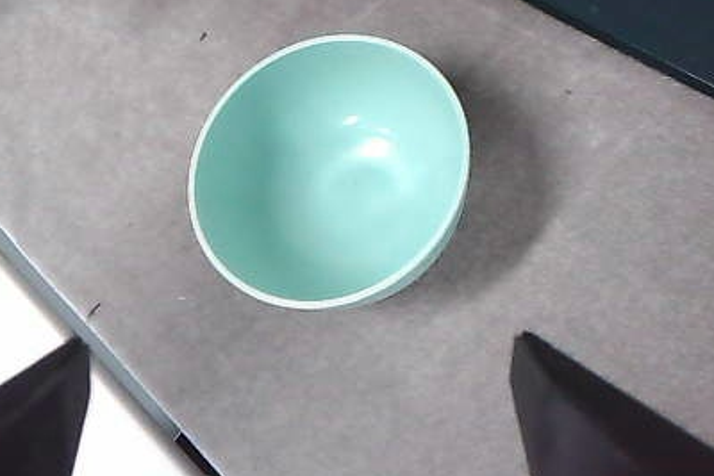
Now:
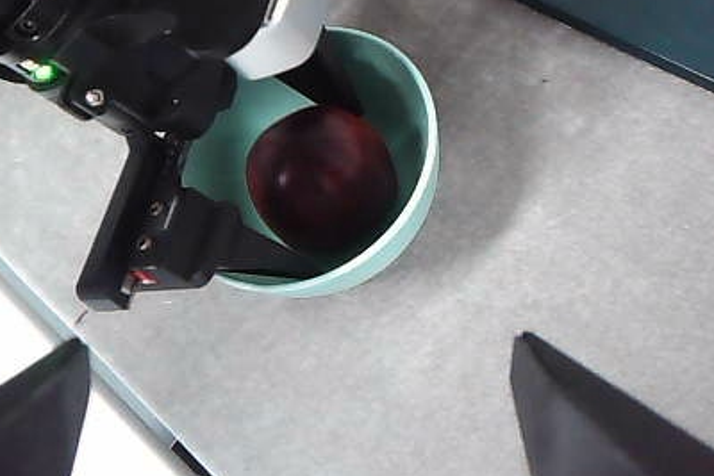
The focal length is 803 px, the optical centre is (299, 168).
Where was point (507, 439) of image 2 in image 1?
[518, 450]
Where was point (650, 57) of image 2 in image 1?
[676, 73]
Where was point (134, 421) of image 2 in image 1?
[142, 415]
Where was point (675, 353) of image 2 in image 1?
[691, 372]
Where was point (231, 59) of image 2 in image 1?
moved
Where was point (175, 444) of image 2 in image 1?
[180, 437]
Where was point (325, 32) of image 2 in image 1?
moved
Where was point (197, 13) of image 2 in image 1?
moved
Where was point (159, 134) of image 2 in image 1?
moved
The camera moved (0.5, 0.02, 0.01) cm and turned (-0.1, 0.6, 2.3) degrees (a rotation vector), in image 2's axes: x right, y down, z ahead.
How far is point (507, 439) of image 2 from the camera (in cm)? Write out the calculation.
In image 1: (518, 450)
Lens distortion: small
Without the rotation = (518, 450) rotated by (0.1, -0.6, -2.3) degrees = (520, 439)
Parallax in x = 520 − 507 = 13 px
Pixels from centre = 520 − 299 = 221 px
Depth = (focal length × move right − pixels from centre × move ahead) ÷ parallax = (803 × 0.5 − 221 × 0.01) ÷ 13 = (401.5 − 2.21) ÷ 13 = 399.29 ÷ 13 = 30.7 cm
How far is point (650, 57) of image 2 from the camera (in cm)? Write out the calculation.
In image 1: (676, 73)
Lens distortion: small
Without the rotation = (676, 73) rotated by (0.1, -0.6, -2.3) degrees = (662, 57)
Parallax in x = 662 − 650 = 12 px
Pixels from centre = 662 − 299 = 363 px
Depth = (focal length × move right − pixels from centre × move ahead) ÷ parallax = (803 × 0.5 − 363 × 0.01) ÷ 12 = (401.5 − 3.63) ÷ 12 = 397.87 ÷ 12 = 33.2 cm
